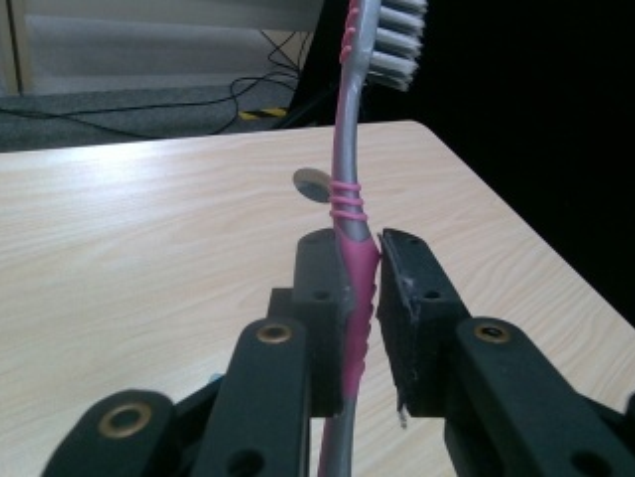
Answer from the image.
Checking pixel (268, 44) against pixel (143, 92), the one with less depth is pixel (143, 92).
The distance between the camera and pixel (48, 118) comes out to 1.2 m.
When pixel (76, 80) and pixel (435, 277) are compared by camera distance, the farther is pixel (76, 80).
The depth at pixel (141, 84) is 1.5 m.
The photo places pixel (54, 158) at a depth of 0.3 m.
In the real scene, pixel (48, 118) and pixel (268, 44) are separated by 1.2 m, point to point.
